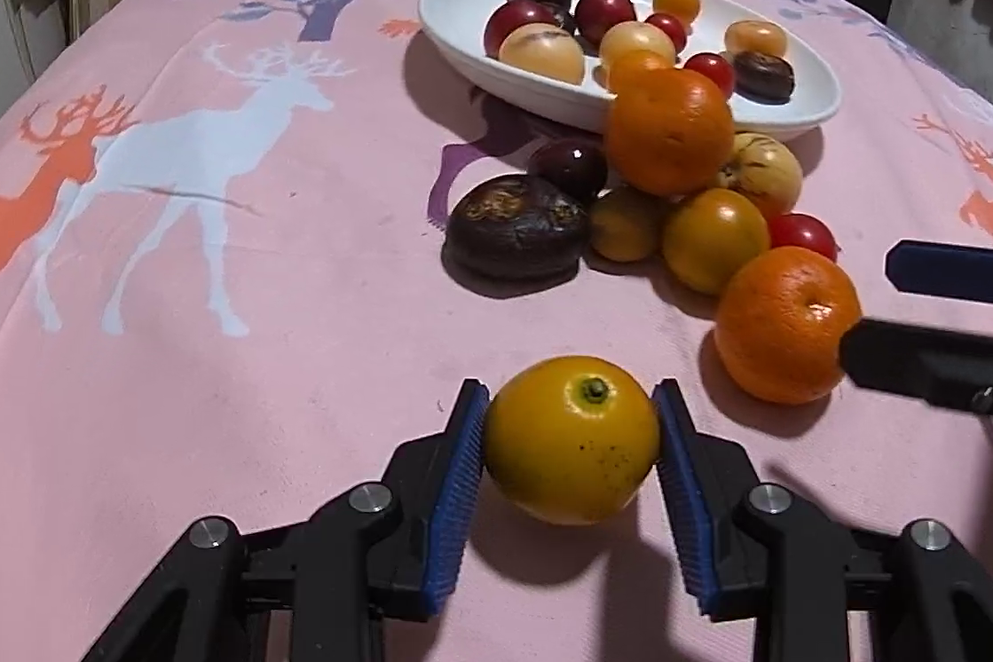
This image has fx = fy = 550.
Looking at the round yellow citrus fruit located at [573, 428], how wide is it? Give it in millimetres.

33

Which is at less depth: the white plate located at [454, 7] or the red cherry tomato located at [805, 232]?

red cherry tomato

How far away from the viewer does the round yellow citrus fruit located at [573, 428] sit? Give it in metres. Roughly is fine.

0.10

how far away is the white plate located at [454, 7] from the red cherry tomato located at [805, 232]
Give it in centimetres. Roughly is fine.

25

